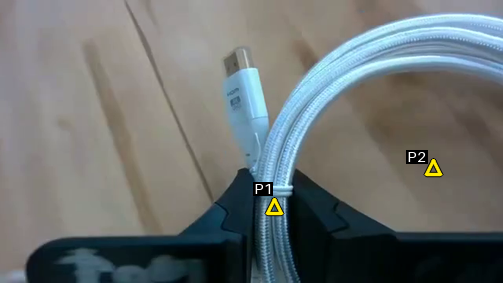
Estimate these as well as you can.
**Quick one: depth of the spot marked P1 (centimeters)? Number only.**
8.4

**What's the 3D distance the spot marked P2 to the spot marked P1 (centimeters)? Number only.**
7.7

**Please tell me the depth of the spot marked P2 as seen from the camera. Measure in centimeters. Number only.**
11.0

